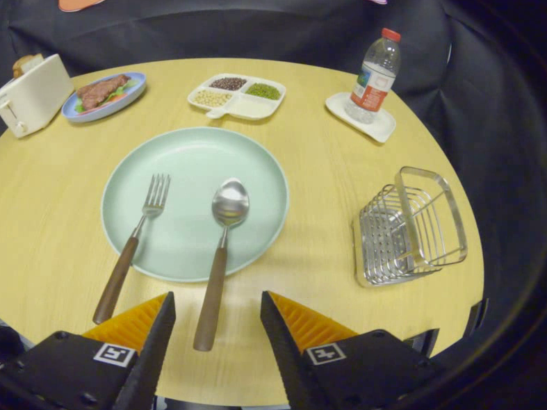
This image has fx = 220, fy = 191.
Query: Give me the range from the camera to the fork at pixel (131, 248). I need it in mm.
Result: 165
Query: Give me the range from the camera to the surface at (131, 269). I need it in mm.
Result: 184
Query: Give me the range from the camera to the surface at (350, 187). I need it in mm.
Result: 292
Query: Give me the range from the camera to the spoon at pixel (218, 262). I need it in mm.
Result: 178
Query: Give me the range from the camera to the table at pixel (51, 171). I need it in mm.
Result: 217
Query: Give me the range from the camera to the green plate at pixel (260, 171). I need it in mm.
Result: 264
